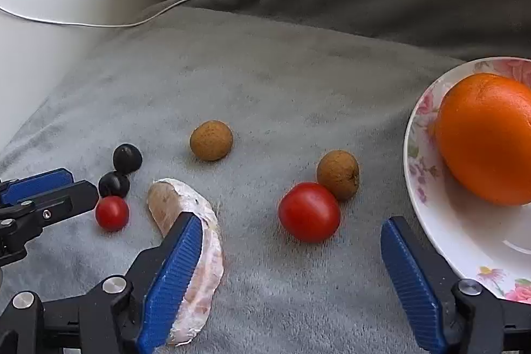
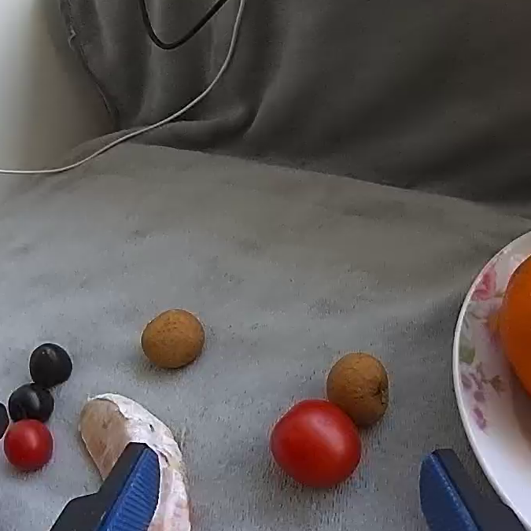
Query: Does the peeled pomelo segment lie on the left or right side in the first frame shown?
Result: Left
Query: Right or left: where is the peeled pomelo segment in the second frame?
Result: Left
